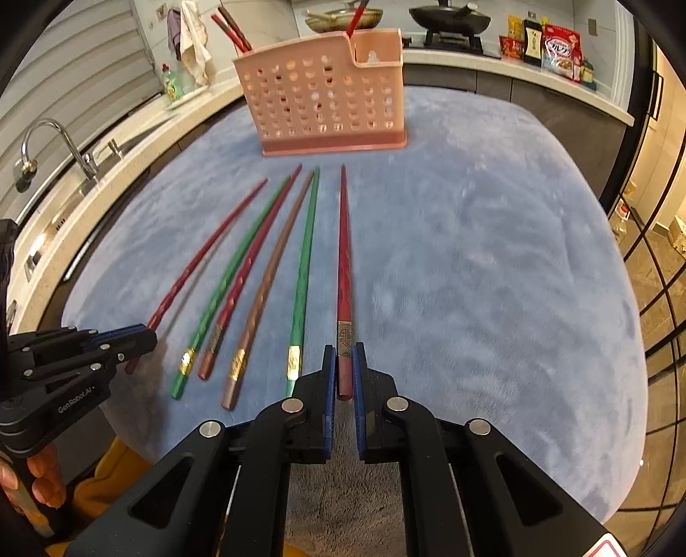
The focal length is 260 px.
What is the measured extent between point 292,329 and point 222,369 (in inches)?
2.06

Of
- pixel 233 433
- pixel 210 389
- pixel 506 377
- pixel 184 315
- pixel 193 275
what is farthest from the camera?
pixel 193 275

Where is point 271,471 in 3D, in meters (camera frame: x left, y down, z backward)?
(0.016, 0.041, -0.048)

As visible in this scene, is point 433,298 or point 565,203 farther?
point 565,203

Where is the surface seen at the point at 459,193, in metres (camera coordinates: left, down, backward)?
(-0.100, -0.082, -0.206)

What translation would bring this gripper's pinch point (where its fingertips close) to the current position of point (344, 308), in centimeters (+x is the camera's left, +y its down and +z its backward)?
(0.0, -2.5, -2.5)

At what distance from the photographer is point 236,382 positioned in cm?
14.0

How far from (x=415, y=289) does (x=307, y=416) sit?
111 millimetres

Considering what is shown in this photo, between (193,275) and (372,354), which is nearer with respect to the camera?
(372,354)

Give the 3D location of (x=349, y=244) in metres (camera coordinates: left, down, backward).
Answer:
(-0.004, -0.031, -0.189)

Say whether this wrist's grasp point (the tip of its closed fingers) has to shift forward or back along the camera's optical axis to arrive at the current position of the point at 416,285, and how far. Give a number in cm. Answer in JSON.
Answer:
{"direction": "forward", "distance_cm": 3.3}

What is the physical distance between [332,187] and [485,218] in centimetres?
13.7

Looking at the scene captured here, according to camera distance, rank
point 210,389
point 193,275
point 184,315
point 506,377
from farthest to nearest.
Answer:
1. point 193,275
2. point 184,315
3. point 210,389
4. point 506,377

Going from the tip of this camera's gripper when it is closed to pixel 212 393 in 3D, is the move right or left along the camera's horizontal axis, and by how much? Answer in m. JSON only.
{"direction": "left", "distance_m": 0.082}

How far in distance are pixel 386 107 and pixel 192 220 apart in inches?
9.11

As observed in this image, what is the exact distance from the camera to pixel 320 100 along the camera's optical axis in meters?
0.220

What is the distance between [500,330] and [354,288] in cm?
9.4

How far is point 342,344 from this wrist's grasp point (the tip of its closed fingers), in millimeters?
10

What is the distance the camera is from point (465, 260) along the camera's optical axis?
167 mm

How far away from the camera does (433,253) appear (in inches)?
6.85

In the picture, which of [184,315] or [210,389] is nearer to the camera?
[210,389]

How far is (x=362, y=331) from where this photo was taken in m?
0.151

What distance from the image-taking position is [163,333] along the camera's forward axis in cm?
17.0

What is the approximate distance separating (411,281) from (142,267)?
0.852ft

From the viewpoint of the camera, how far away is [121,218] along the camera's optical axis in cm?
30.5

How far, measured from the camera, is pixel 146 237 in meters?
0.249

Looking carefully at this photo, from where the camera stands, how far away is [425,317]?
0.150 metres
